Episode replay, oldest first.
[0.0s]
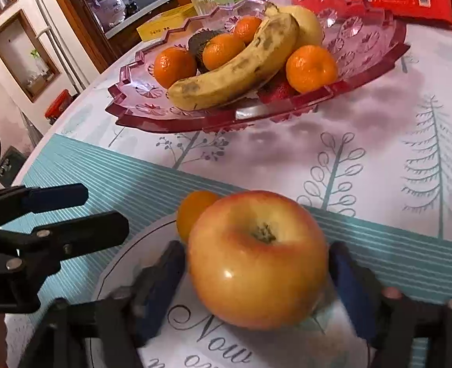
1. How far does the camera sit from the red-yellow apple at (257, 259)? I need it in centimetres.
It's about 8 cm away.
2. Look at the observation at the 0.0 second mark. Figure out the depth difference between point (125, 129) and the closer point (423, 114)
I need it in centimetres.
14 cm.
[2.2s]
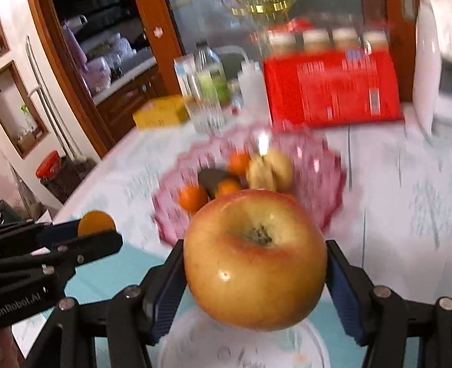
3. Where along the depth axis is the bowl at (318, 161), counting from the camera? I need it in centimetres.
Close to 34 cm.
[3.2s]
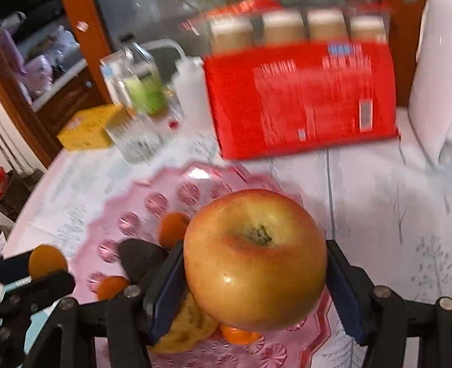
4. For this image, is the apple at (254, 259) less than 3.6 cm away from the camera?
No.
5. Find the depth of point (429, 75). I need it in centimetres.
Point (429, 75) sits about 23 cm away.
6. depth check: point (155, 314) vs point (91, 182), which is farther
The more distant is point (91, 182).
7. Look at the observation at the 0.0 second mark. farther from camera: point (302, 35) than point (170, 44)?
No.
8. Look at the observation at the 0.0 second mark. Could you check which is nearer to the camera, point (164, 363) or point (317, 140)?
Point (164, 363), it seems.
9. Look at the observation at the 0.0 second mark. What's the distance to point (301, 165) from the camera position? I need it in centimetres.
Roughly 16 cm.
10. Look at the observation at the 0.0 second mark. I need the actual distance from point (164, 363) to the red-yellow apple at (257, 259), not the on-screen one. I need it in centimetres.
They're about 11 cm apart.
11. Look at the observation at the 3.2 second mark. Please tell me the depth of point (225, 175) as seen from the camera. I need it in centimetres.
Around 27 cm.
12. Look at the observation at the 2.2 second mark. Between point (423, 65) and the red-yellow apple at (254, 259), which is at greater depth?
Point (423, 65) is more distant.
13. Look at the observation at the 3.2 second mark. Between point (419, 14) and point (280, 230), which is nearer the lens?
Point (280, 230) sits closer.
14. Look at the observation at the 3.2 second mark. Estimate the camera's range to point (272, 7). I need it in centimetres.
Roughly 27 cm.
